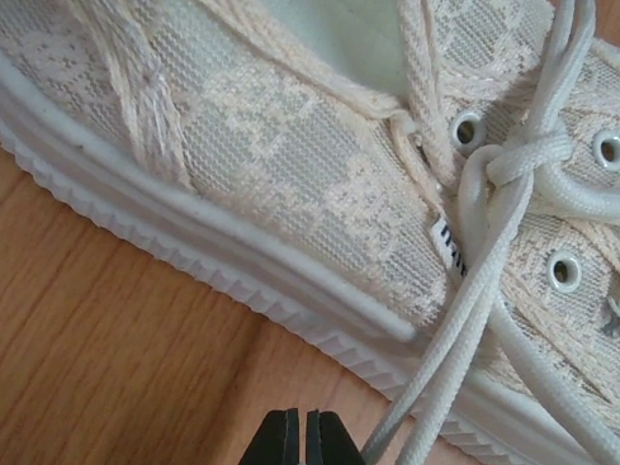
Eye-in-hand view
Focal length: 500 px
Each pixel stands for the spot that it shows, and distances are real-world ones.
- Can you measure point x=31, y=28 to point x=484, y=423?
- 12.0 cm
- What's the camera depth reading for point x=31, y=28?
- 8.6 cm
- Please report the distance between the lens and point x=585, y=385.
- 9.7 cm
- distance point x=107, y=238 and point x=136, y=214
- 1.9 cm
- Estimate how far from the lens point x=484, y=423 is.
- 11.0 cm
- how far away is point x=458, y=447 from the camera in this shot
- 12.9 cm
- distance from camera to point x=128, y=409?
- 11.2 cm
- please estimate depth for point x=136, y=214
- 10.5 cm
